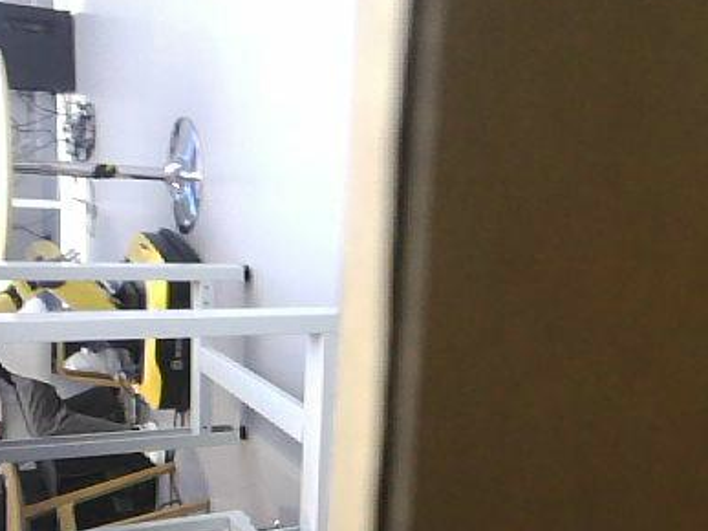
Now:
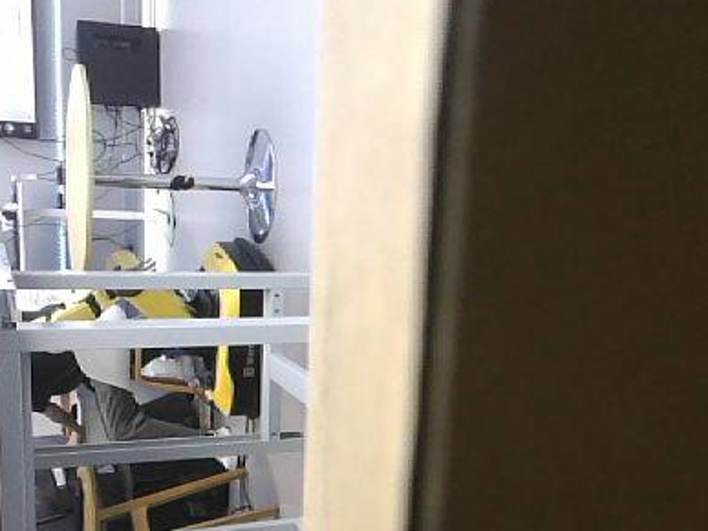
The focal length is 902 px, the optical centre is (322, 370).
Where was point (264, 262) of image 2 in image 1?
[190, 253]
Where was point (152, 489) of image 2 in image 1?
[78, 485]
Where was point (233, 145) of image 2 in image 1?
[155, 133]
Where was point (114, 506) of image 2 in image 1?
[39, 503]
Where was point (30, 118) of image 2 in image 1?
out of view
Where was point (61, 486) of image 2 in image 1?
out of view
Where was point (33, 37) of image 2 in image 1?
out of view
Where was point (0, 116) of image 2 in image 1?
out of view
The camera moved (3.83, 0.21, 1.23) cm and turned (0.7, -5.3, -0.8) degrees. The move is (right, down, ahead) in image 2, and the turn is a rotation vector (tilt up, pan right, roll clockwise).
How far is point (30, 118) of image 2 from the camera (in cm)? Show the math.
In image 1: out of view, so can't triangulate
Estimated depth ≈ 392.8 cm
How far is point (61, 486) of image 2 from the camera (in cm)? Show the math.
In image 1: out of view, so can't triangulate
Estimated depth ≈ 366.2 cm
